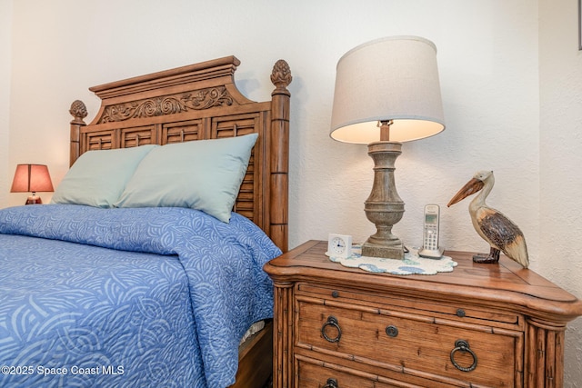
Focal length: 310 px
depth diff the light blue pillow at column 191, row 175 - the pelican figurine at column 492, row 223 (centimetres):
32
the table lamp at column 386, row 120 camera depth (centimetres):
97
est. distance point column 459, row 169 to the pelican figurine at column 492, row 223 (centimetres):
33
